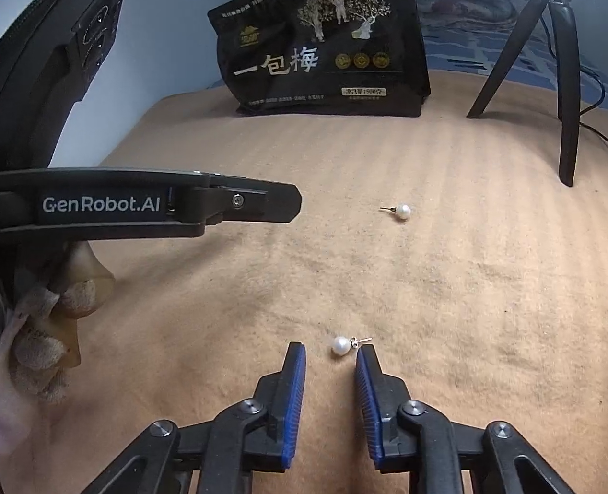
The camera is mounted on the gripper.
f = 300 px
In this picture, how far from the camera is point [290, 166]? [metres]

around 0.241 m

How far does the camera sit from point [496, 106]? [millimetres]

around 248 mm

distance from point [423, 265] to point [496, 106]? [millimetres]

around 245 mm

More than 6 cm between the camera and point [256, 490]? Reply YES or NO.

YES

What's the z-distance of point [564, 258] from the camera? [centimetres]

around 12.3 cm

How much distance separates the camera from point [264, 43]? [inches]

around 11.1 in

